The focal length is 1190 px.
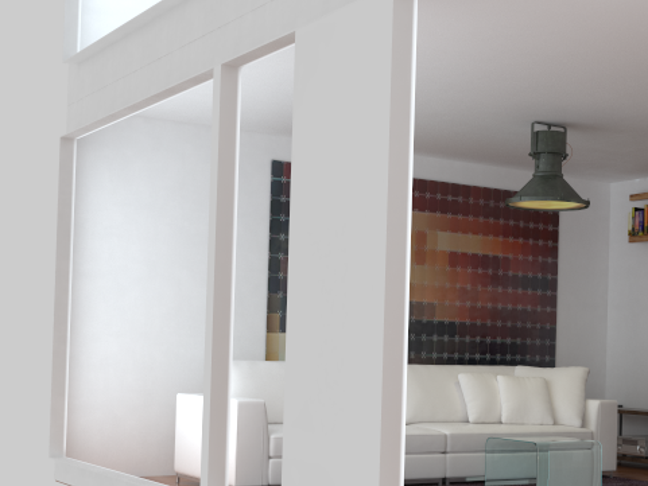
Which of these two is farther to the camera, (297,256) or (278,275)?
(278,275)

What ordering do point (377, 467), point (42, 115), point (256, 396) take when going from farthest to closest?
point (42, 115), point (256, 396), point (377, 467)

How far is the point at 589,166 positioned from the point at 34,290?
4575 mm

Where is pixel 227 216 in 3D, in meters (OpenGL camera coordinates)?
(-0.46, 0.12, -5.82)

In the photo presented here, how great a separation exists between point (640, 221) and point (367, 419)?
621cm

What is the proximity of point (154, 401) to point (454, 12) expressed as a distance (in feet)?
13.2

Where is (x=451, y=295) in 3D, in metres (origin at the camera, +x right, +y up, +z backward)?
(1.05, -0.43, -9.75)

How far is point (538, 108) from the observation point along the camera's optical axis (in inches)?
302

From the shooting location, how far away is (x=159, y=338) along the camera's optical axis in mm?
8561

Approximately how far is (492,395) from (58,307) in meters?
3.08

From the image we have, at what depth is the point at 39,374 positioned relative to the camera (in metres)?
9.62

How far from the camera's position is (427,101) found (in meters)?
7.63

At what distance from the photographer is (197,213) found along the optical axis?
345 inches

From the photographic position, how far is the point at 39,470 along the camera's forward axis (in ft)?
30.6

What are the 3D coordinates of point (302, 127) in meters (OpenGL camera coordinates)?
(-0.08, 0.48, -5.07)

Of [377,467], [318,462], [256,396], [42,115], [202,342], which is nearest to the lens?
[377,467]

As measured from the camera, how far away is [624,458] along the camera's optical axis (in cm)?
972

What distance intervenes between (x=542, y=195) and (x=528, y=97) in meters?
0.75

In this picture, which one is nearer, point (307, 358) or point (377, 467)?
point (377, 467)

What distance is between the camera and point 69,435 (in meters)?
8.21

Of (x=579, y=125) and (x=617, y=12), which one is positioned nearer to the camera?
(x=617, y=12)

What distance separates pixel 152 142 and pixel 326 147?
13.0ft

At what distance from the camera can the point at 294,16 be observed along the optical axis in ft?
17.8
